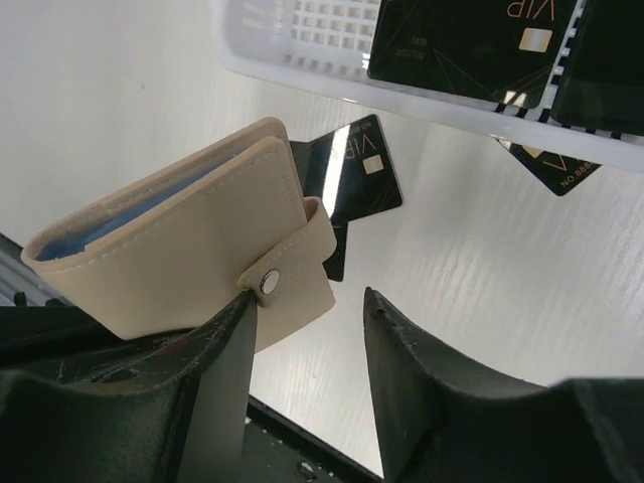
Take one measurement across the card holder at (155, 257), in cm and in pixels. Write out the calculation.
Actual size ≈ 7.9 cm
Opposite edges: (94, 317), (321, 205)
Size in pixels = √((321 − 94)² + (317 − 205)²) = 253 px
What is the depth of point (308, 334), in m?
0.279
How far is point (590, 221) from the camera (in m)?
0.179
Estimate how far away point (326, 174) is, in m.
0.242
